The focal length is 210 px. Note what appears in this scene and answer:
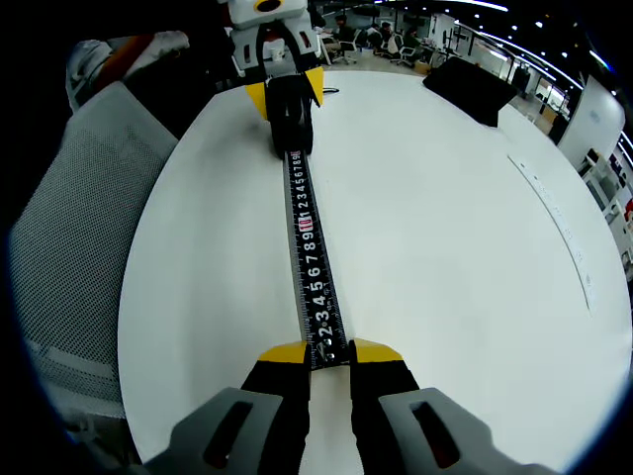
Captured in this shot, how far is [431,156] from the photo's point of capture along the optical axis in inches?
8.73

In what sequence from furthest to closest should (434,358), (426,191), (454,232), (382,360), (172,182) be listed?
(172,182)
(426,191)
(454,232)
(434,358)
(382,360)

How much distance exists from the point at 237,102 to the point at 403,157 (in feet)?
1.219

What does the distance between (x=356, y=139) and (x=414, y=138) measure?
8.6 cm

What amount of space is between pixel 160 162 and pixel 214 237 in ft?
0.802

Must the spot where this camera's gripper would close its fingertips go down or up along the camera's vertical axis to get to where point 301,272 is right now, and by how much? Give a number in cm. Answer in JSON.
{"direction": "up", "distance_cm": 4.2}

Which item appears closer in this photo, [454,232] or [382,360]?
[382,360]

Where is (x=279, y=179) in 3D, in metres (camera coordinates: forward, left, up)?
(0.203, 0.045, 0.064)

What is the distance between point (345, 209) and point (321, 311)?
0.092 meters

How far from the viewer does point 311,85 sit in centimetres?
17.9

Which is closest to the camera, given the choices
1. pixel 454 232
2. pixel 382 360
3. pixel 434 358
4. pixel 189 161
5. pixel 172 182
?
pixel 382 360

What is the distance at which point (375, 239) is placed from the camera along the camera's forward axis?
0.536ft

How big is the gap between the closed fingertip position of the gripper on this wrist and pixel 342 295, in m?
0.032

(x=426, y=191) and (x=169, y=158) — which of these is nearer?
(x=426, y=191)

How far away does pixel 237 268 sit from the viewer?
0.505ft

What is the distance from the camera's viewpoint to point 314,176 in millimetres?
203

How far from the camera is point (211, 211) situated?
187mm

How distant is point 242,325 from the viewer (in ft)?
0.432

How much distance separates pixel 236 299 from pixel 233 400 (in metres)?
0.099

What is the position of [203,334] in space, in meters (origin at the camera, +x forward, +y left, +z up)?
(0.126, 0.090, -0.068)

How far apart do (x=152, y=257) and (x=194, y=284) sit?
0.072 metres

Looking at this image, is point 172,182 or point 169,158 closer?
point 172,182

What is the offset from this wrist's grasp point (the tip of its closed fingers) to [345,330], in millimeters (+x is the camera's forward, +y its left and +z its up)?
(4, -10, 5)

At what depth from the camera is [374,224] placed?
0.561 ft

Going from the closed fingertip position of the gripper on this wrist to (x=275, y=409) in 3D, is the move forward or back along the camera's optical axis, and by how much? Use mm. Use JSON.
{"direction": "back", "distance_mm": 77}

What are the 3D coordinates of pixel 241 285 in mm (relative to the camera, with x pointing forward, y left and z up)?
(147, 62, -32)

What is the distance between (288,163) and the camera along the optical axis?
0.195 metres
